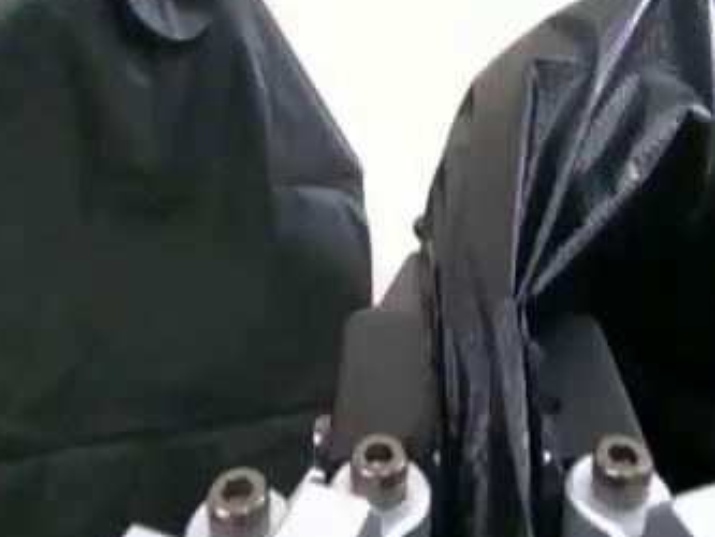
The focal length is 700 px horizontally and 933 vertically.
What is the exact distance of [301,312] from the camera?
485 millimetres

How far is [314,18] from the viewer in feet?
1.60

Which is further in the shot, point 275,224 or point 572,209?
point 275,224

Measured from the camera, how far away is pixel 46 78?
1.279 feet

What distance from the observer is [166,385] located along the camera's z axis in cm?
43.9

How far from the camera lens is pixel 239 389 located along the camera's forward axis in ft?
1.52

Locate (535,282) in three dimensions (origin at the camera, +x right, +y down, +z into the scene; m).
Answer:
(0.029, 0.002, 0.114)

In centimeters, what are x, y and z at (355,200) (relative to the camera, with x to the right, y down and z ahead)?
(0.0, -3.6, 50.6)

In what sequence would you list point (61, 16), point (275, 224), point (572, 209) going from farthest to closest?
1. point (275, 224)
2. point (61, 16)
3. point (572, 209)

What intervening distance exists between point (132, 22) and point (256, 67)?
78mm

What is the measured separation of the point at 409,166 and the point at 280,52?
0.419ft

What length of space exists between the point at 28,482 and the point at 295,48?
260 millimetres

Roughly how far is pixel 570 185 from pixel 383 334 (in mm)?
38

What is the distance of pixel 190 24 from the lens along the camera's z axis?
1.385ft

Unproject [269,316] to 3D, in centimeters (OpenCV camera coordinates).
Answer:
(-5.7, 2.4, 47.2)

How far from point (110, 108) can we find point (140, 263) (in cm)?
6.9

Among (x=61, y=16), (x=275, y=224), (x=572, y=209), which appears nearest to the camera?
(x=572, y=209)

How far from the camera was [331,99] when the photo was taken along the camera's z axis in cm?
50.2

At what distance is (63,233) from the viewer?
40.2cm

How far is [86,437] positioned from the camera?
416 mm

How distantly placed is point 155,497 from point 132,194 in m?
0.14

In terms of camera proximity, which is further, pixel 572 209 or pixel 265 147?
pixel 265 147

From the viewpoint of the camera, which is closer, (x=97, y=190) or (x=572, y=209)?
(x=572, y=209)
